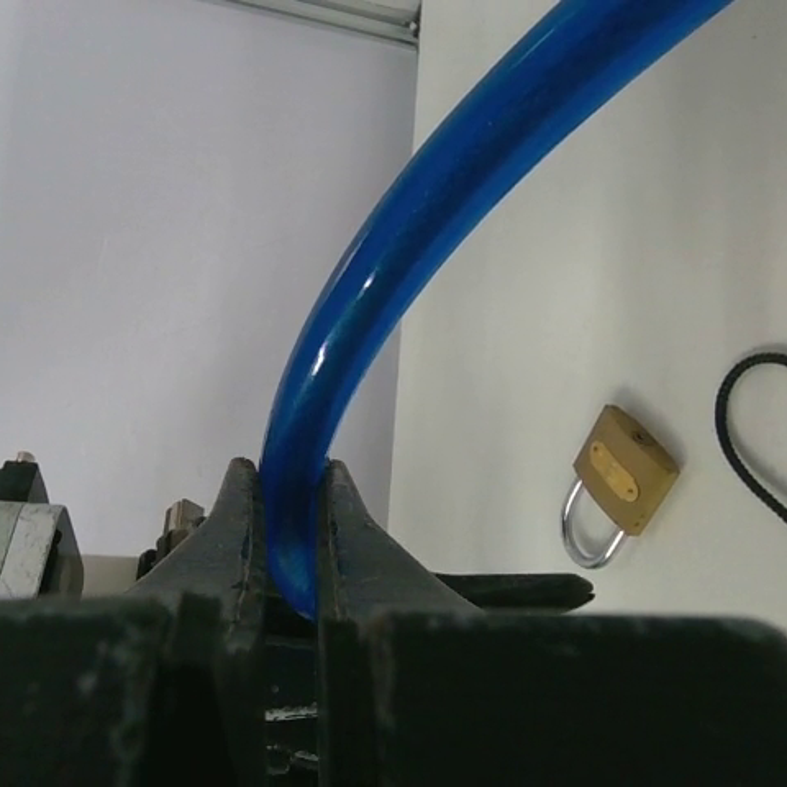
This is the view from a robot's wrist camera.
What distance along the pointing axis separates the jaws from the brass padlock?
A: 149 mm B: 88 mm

A

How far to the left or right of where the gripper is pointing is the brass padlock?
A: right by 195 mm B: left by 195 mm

A

